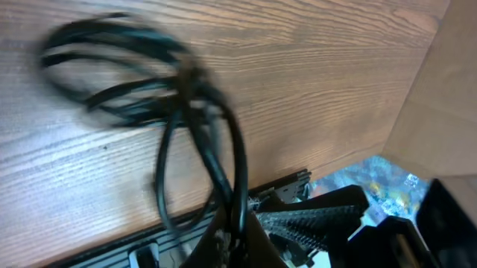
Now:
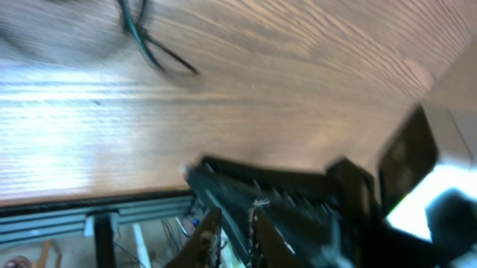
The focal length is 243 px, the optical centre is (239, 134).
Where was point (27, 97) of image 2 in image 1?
[43, 161]
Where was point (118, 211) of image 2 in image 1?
[155, 241]
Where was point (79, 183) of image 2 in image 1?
[113, 224]
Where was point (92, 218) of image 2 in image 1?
[133, 253]
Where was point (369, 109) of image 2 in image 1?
[375, 72]
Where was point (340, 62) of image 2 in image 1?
[327, 37]
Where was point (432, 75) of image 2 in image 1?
[434, 17]
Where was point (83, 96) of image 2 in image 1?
[90, 145]
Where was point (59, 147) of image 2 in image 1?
[84, 197]
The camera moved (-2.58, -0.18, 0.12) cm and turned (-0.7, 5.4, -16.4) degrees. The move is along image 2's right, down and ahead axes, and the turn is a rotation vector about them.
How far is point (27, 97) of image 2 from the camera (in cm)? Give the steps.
Match in image 1: (43, 161)
Lens distortion: small
Without the rotation = (43, 161) rotated by (0.7, -5.4, 16.4) degrees = (3, 95)
Disparity in x = 3 - 27 = -24 px
Pixels from centre = 3 - 239 = -236 px
Depth = (focal length · move right - pixels from centre · move ahead) / disparity = (243 · (-2.58) - (-236) · 0.12) / (-24) = (-626.94 - (-28.32)) / (-24) = -598.62 / (-24) = 24.9 cm
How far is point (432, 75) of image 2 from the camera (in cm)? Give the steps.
Match in image 1: (434, 17)
Lens distortion: small
Without the rotation = (434, 17) rotated by (0.7, -5.4, 16.4) degrees = (423, 75)
Disparity in x = 423 - 432 = -9 px, too small to triangulate
Depth ≈ 65.1 cm
